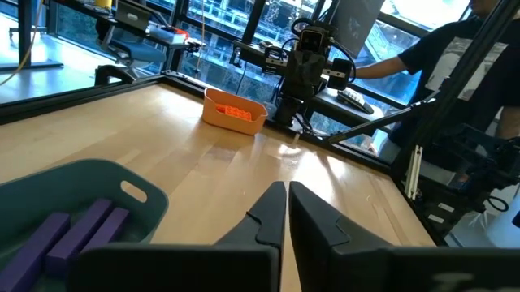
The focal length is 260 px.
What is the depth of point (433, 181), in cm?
76.8
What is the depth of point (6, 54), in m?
2.423
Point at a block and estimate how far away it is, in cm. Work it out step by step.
Location: (76, 238)
Edge pixels: (49, 275), (102, 199)
Apparent size = sqrt((102 - 49)^2 + (275 - 199)^2) = 93 px
Actual size ≈ 7.6 cm
Depth = focal length * actual size / apparent size = 260 * 7.6 / 93 = 21.2 cm
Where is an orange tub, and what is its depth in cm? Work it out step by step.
Location: (231, 122)
Edge pixels: (204, 103), (263, 121)
Apparent size = sqrt((263 - 204)^2 + (121 - 103)^2) = 62 px
Actual size ≈ 14.0 cm
Depth = focal length * actual size / apparent size = 260 * 14.0 / 62 = 58.7 cm
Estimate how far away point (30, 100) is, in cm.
38.5
